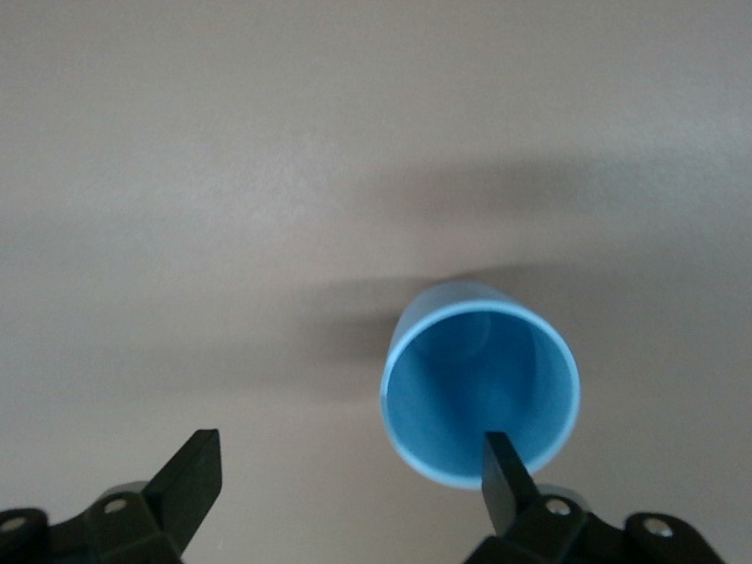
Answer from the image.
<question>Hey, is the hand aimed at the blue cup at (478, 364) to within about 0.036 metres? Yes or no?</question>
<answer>no</answer>
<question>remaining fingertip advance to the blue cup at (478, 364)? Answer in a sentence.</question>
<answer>The gripper's remaining advance to be level with the blue cup at (478, 364) is 10.2 centimetres.</answer>
